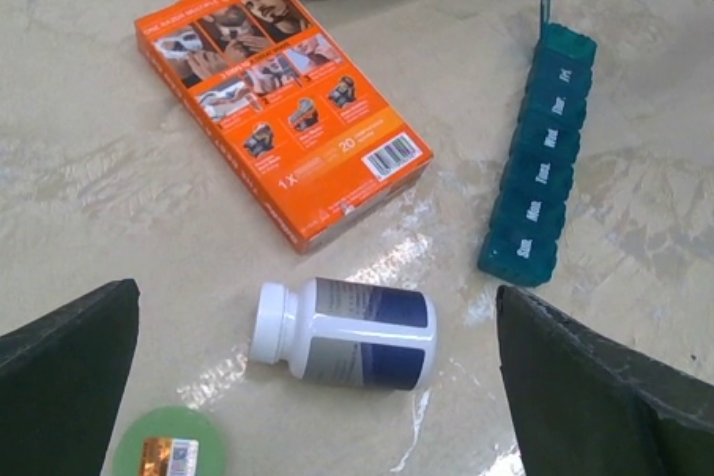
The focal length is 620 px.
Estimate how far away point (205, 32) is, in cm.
37.7
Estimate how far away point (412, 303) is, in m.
0.302
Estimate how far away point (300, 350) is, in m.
0.287
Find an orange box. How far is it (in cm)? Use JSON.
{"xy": [304, 130], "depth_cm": 36.1}
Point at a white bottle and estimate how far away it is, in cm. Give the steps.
Pixel: (341, 333)
Edge pixels: (256, 321), (436, 345)
Apparent size = sqrt((436 - 256)^2 + (345 - 321)^2) = 182 px
Real size: about 8.6 cm
Distance = focal length * real size / apparent size = 620 * 8.6 / 182 = 29.3 cm
